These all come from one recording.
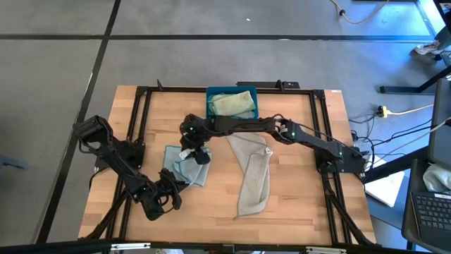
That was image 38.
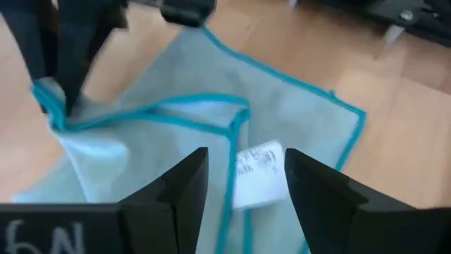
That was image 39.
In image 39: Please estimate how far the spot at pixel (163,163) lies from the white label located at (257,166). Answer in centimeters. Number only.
7.3
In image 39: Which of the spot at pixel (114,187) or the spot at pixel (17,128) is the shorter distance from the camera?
spot at pixel (114,187)
